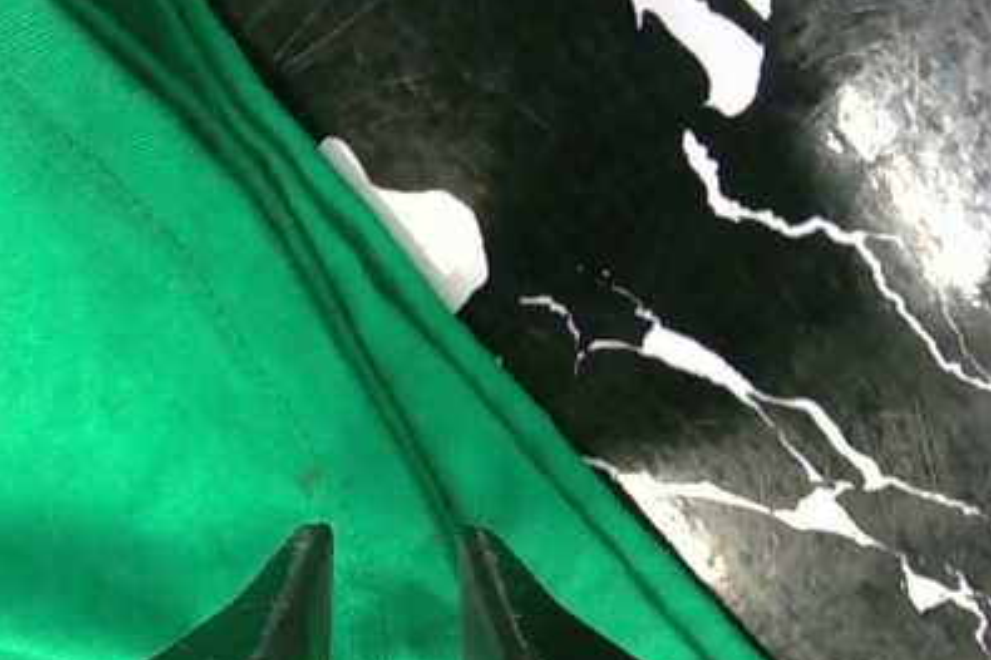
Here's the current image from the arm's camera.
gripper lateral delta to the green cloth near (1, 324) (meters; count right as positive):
-0.066
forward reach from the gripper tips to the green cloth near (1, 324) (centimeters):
3.9
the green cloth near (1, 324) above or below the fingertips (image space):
above
